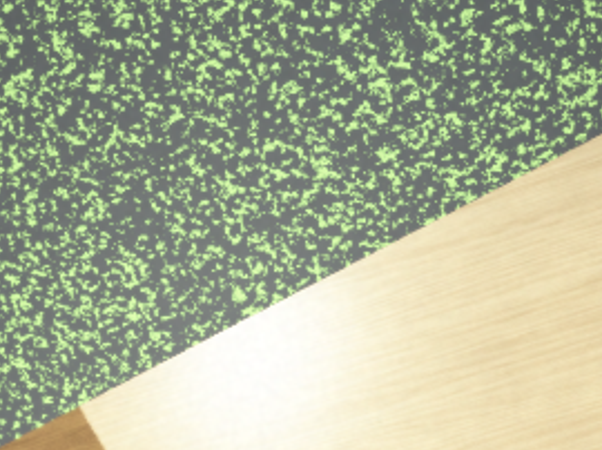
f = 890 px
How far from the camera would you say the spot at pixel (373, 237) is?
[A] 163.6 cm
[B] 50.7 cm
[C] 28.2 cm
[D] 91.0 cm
[C]
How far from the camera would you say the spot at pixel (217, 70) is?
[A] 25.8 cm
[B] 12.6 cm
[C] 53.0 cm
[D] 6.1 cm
[A]
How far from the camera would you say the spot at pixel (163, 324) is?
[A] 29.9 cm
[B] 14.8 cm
[A]
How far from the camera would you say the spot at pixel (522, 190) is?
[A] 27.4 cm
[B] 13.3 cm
[A]
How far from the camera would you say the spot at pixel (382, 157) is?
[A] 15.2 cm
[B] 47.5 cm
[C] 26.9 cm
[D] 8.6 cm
[C]
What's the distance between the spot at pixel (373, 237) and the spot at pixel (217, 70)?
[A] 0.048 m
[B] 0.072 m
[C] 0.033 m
[B]
